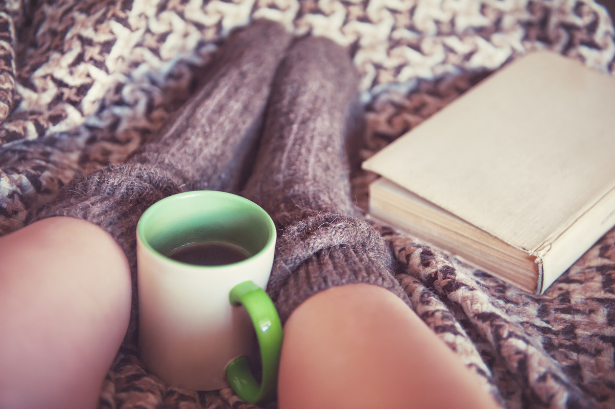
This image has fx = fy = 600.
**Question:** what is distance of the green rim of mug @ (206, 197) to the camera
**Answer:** It's 394 millimetres away.

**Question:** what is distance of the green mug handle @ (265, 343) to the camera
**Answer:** It's 344 millimetres away.

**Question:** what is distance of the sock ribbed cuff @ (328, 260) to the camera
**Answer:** It's 401 millimetres away.

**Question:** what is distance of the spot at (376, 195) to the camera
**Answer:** It's 531 millimetres away.

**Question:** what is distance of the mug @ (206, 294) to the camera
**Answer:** It's 345 millimetres away.

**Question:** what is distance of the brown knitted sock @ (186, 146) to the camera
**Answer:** It's 516 millimetres away.

